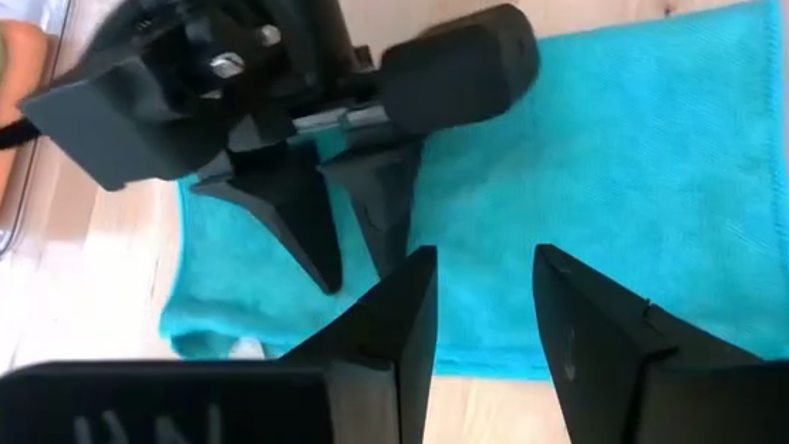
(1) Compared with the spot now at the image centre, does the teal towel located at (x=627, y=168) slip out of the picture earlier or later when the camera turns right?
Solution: later
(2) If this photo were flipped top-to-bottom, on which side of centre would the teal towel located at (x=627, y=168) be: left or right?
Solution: right
